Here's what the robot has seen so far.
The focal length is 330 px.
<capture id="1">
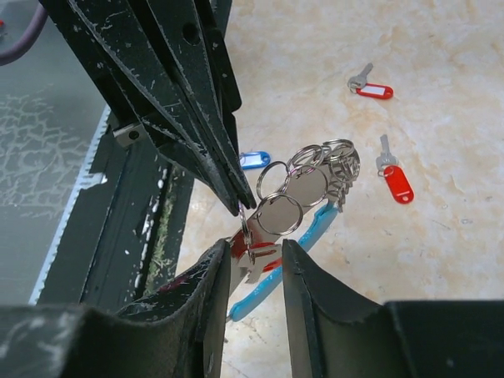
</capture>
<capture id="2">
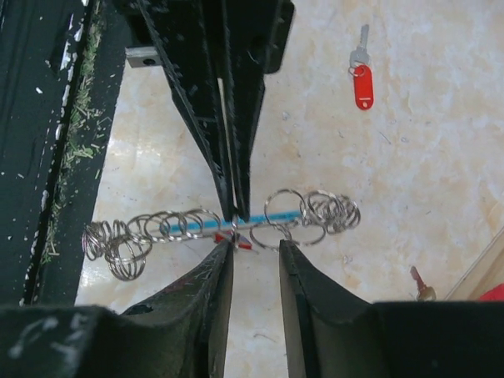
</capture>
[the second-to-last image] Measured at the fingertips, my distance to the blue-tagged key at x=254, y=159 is 0.267 metres.
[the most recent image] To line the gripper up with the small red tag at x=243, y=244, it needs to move 0.020 metres left.
